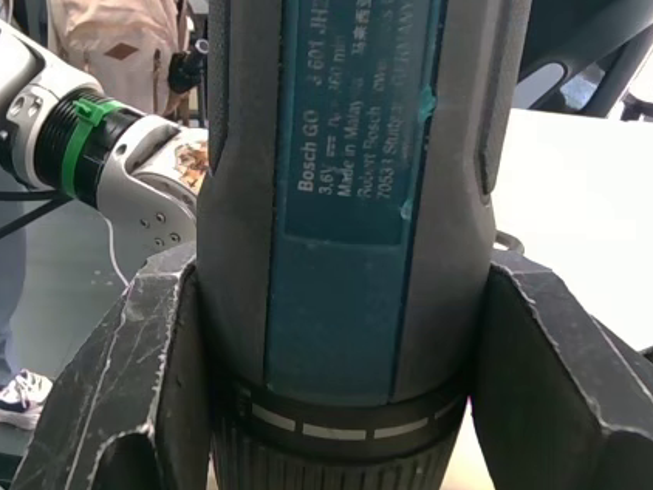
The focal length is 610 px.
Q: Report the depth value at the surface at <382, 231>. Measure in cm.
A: 6.6 centimetres.
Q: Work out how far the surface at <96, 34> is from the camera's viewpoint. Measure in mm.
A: 1164 millimetres.
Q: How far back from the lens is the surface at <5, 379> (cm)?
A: 104.5 centimetres.
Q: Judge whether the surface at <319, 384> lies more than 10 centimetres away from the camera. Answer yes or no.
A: No.
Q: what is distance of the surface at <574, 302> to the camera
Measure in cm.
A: 7.2 centimetres.
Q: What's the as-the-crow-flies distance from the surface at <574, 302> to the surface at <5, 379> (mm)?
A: 1157 millimetres.
